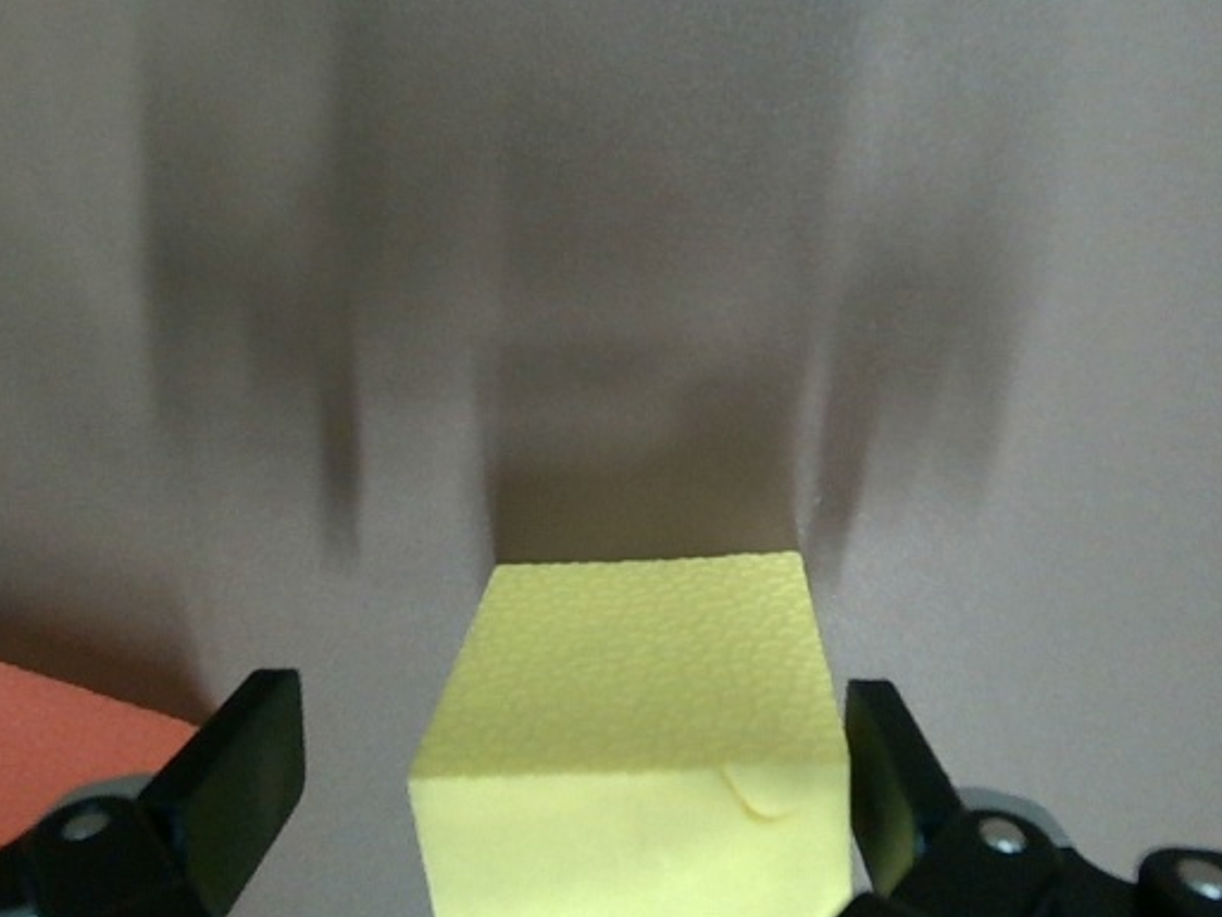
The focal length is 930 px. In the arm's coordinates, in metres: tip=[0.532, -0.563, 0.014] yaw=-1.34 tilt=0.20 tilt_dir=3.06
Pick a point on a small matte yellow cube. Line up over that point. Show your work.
Small matte yellow cube: pixel (639, 751)
Going straight down, the gripper lands at: (576, 726)
Error right in the picture ~ 0.014 m
Error up in the picture ~ 0.021 m, after correcting for the viewing angle (in raw pixels, the point is below the landing spot)
Picture right, in the arm's axes = (cos(yaw), sin(yaw)) = (cos(-1.34), sin(-1.34)) = (0.229, -0.973)
Picture up, in the arm's axes = (-sin(yaw), cos(yaw)) = (0.973, 0.229)
Move = error right * picture right + error up * picture up = 0.014 * (0.229, -0.973) + 0.021 * (0.973, 0.229) = (0.024, -0.009) m
New position = tip + move = (0.532, -0.563) + (0.024, -0.009) = (0.556, -0.572) m
Length of the move = sqrt(0.024**2 + (-0.009)**2) = 0.026 m
Lined up to begin with (within 0.02 m)? 0.026 >= 0.02, so no
